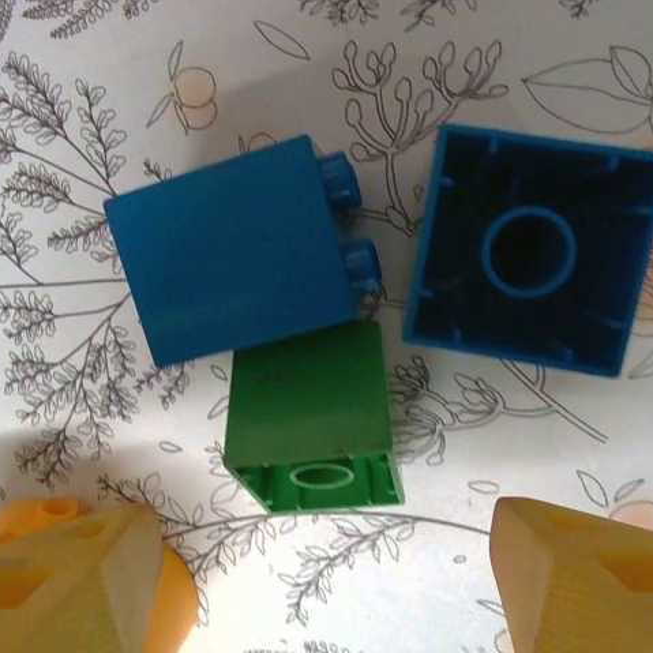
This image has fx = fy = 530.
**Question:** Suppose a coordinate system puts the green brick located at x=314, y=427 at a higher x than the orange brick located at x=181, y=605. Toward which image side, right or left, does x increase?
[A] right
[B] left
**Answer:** A

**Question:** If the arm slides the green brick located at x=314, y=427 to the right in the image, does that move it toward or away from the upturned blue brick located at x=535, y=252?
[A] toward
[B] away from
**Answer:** A

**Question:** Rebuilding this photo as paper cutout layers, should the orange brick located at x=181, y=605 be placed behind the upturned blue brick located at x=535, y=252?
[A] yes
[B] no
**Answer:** A

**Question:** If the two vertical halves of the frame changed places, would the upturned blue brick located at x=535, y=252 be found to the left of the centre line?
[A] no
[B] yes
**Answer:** B

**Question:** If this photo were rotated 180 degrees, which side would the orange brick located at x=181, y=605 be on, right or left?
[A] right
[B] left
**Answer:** A

